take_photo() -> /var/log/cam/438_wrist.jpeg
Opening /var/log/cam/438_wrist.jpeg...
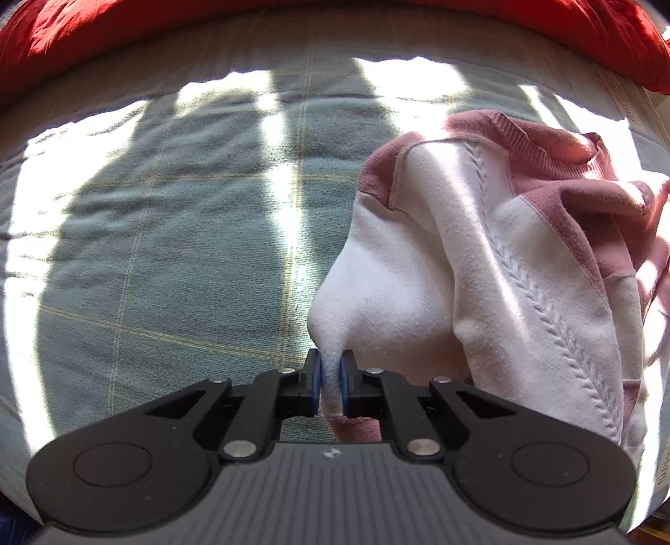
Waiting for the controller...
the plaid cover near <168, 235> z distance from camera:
26.1 centimetres
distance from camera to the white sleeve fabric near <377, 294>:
17.6 centimetres
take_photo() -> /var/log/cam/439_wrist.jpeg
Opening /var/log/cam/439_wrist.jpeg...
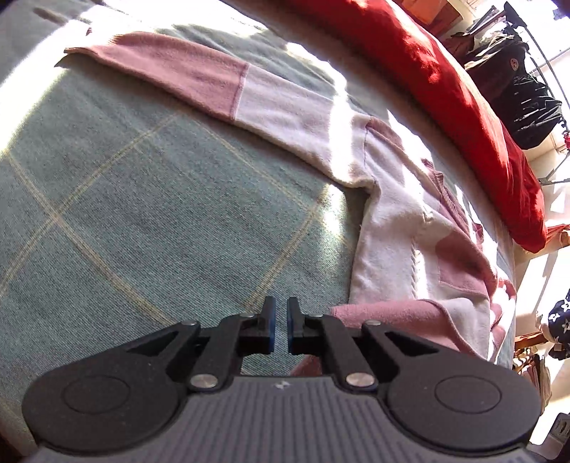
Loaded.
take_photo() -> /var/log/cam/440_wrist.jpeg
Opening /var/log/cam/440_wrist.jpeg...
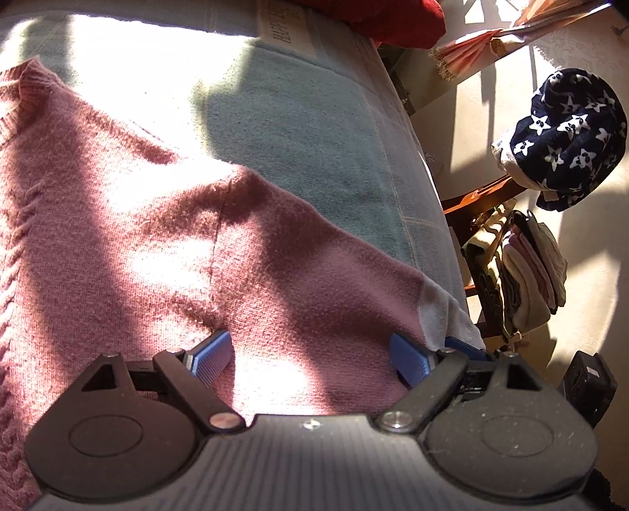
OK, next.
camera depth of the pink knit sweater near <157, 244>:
13.5 centimetres
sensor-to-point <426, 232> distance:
30.4 centimetres
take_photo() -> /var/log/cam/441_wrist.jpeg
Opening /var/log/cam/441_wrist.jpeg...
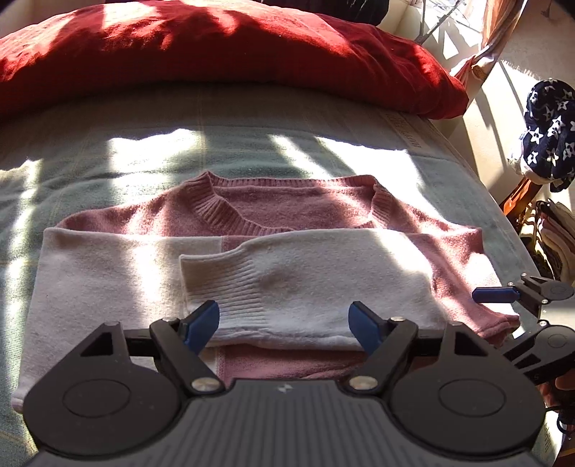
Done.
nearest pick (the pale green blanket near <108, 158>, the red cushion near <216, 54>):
the pale green blanket
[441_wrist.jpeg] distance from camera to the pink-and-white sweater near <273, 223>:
23.7 centimetres
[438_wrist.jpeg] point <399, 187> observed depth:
22.3 centimetres
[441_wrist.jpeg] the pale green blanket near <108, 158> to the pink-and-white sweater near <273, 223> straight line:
20.9 centimetres
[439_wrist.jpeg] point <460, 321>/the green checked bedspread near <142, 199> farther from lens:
point <460, 321>
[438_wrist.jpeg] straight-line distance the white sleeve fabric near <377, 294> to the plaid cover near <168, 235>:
20.4 centimetres
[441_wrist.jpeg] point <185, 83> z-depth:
37.6 centimetres
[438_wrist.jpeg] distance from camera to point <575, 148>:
24.2 centimetres
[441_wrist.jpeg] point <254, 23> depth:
34.2 centimetres
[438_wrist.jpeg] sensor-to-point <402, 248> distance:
20.2 centimetres
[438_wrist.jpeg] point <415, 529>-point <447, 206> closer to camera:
point <415, 529>
